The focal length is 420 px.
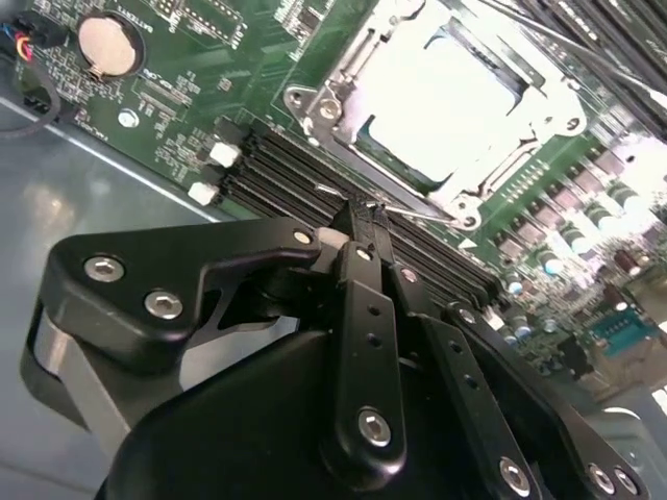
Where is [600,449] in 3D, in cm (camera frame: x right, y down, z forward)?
(5.6, 4.2, 8.5)

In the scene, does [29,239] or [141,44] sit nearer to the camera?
[141,44]

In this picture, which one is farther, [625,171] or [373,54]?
[625,171]

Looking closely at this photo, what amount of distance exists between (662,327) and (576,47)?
0.129 meters

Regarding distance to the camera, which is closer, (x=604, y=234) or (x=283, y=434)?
(x=283, y=434)

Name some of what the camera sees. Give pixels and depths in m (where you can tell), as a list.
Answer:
- thin wire locking lever (422, 216)
- cpu cover (325, 107): 0.157 m

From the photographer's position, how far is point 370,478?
5.8 cm

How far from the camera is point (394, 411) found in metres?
0.067

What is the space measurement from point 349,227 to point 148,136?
0.317 ft

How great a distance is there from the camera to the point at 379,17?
13.9cm

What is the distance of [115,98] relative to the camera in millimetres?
163

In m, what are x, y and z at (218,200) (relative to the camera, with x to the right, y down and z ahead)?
(-0.047, -0.020, 0.173)

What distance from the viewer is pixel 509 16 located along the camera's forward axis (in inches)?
5.52

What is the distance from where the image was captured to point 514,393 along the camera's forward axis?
97 millimetres

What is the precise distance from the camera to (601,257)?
0.197 m

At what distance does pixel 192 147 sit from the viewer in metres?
0.174

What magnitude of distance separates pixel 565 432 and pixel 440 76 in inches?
4.63

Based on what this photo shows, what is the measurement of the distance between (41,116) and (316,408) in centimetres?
16.5
